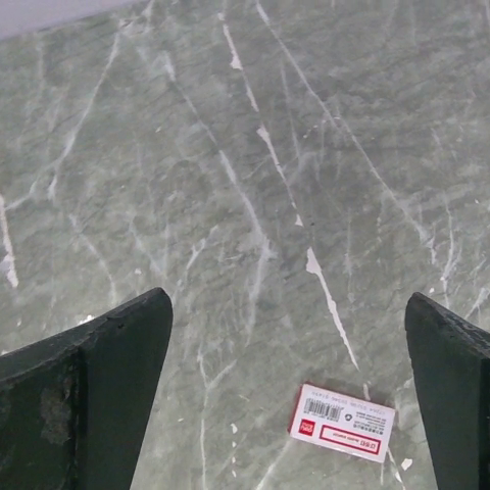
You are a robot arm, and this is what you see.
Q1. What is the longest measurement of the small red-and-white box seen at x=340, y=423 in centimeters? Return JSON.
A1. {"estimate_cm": 6.9}

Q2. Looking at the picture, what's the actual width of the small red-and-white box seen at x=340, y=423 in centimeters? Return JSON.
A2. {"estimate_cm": 3.8}

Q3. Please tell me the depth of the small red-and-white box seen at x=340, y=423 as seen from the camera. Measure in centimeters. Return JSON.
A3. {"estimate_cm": 31.0}

